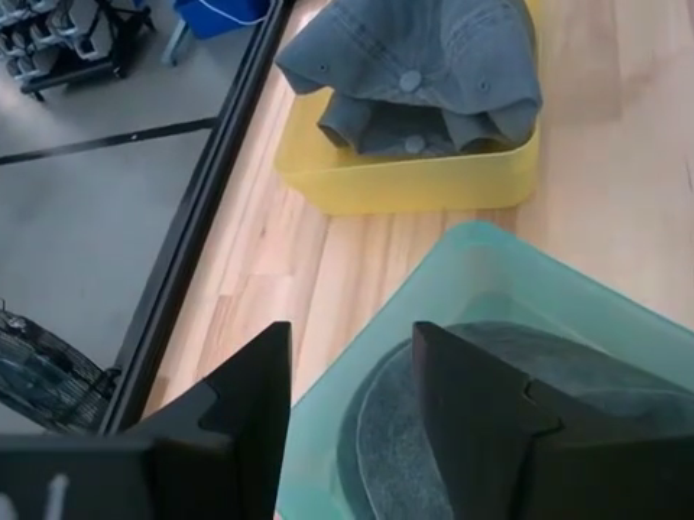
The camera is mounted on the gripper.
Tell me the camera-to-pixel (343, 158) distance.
41.7 centimeters
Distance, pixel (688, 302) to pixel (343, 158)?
26.7 centimeters
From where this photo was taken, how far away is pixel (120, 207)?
228.5 centimeters
